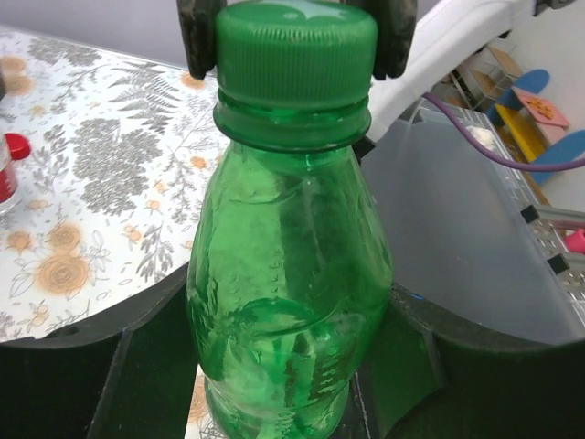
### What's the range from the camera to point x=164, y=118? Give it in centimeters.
50.9 centimeters

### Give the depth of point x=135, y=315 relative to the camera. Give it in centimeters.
8.6 centimeters

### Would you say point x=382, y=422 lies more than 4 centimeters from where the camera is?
yes

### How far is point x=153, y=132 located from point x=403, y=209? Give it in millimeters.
395 millimeters

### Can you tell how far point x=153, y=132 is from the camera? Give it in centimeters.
48.8 centimeters

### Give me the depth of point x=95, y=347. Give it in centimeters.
6.1 centimeters

